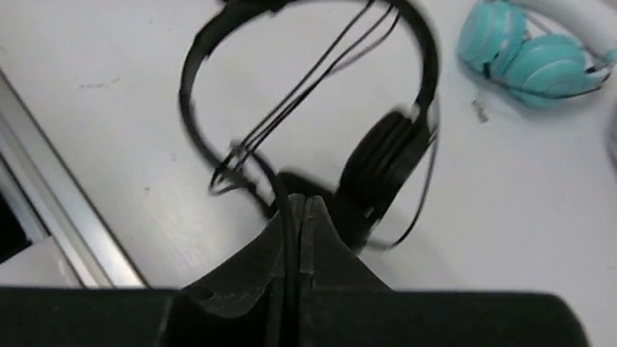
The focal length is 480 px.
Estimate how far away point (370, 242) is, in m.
0.444
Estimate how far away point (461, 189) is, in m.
0.486
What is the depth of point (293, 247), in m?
0.099
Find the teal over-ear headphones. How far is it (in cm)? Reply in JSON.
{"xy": [544, 70], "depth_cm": 50.3}
